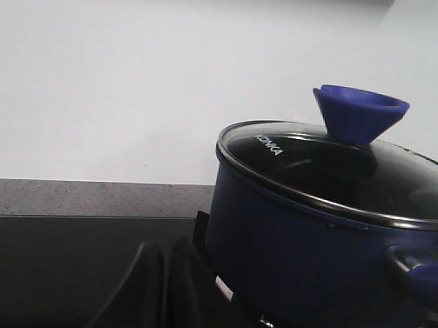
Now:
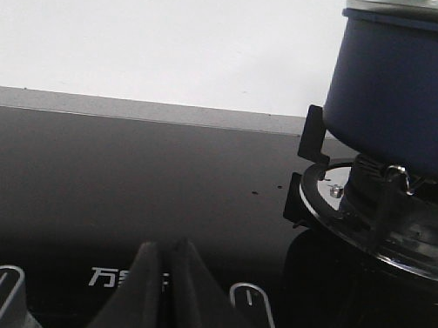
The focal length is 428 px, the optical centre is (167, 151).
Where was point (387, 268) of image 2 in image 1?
out of view
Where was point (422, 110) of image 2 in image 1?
[284, 273]
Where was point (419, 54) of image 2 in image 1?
[277, 222]
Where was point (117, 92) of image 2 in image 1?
[10, 173]
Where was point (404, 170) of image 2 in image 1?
[272, 326]
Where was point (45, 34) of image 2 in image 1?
out of view
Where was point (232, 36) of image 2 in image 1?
[128, 113]
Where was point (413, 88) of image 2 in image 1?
[274, 251]
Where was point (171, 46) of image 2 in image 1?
[67, 125]
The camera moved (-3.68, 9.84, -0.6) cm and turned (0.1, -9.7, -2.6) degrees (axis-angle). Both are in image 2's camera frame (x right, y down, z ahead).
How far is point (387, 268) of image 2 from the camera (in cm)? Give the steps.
Same point in image 1: out of view, so can't triangulate
Depth by eye ≈ 27.4 cm
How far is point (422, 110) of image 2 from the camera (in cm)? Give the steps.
Same point in image 1: (284, 273)
Lens distortion: small
Corrected for the turn = (284, 273) rotated by (-0.1, 9.7, 2.6) degrees = (360, 289)
Shift in y = 289 − 110 = 179 px
Pixels from centre = 289 − 151 = 138 px
Depth = (focal length × move down − pixels from centre × move ahead) ÷ shift = (428 × 9.84 − 138 × (-0.6)) ÷ 179 = (4211.52 − (-82.8)) ÷ 179 = 4294.32 ÷ 179 = 24.0 cm
